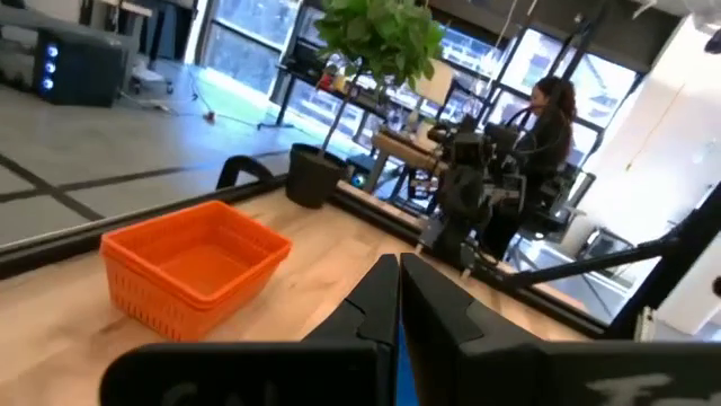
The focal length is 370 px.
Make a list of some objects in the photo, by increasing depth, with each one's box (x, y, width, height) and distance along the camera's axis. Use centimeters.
- wooden desk: [0, 191, 584, 215], 29.3 cm
- orange plastic basket: [100, 202, 191, 139], 39.2 cm
- potted green plant: [286, 0, 157, 208], 58.1 cm
- black office chair: [215, 156, 59, 35], 70.0 cm
- black computer tower: [33, 30, 91, 77], 281.3 cm

